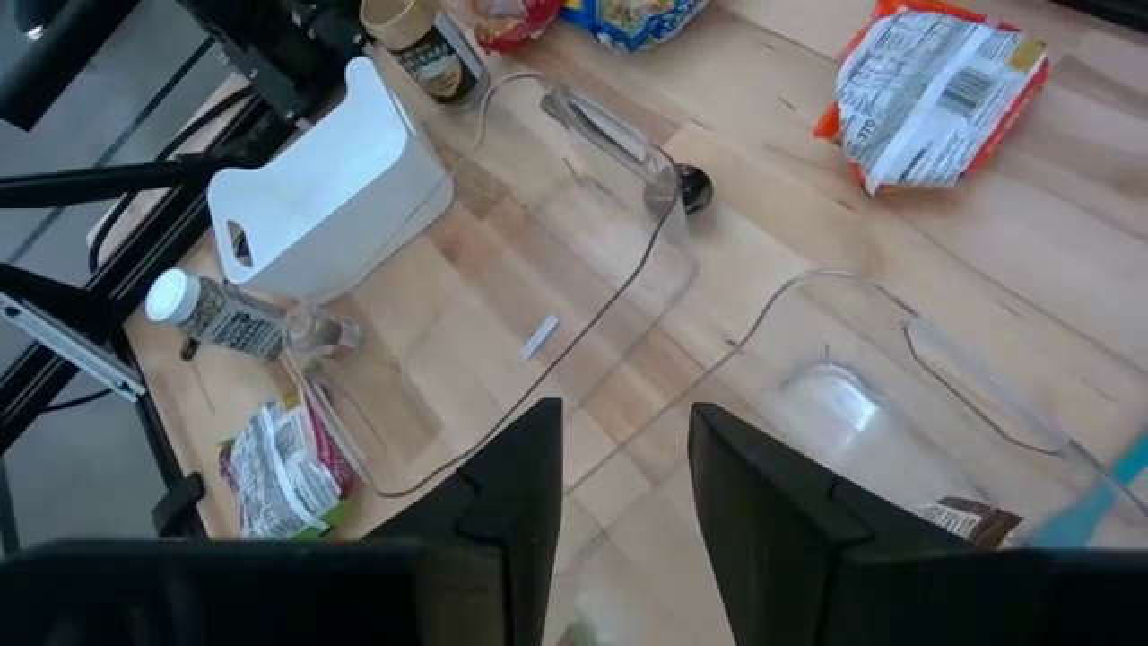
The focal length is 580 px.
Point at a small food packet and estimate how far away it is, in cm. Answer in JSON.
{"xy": [942, 72], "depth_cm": 34.8}
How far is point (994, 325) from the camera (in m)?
0.330
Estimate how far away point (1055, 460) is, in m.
0.301
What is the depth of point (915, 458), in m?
0.325
